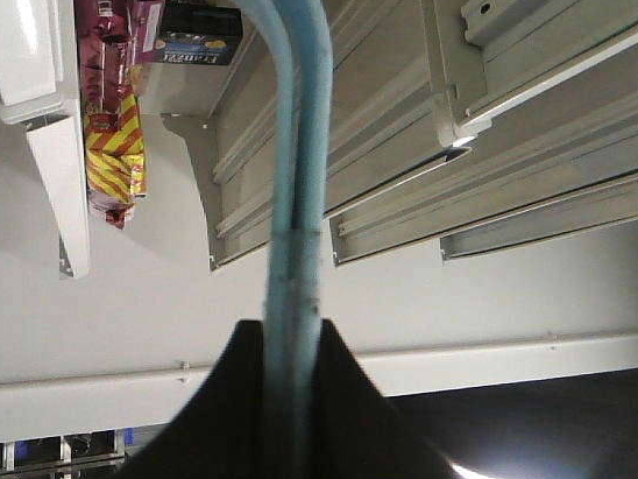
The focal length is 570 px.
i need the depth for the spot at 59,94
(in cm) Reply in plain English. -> It's roughly 31.9 centimetres from the lens.
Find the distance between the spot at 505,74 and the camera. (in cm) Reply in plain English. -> Depth: 39.5 centimetres.
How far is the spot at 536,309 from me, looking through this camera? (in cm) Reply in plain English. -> It's 164.2 centimetres away.
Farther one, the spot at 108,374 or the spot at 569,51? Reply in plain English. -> It would be the spot at 108,374.
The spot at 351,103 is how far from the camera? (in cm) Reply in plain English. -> Roughly 59.8 centimetres.
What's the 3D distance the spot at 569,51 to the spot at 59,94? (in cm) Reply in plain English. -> I'd say 28.9 centimetres.
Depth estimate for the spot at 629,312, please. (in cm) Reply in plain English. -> That's 173.5 centimetres.
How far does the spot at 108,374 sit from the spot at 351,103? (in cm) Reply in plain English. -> Approximately 92.7 centimetres.
